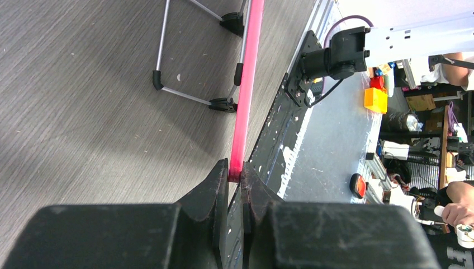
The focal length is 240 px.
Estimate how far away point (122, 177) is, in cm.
29.6
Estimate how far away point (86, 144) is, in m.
0.271
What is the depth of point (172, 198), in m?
0.343
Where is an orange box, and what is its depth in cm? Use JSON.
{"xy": [375, 97], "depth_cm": 83.7}
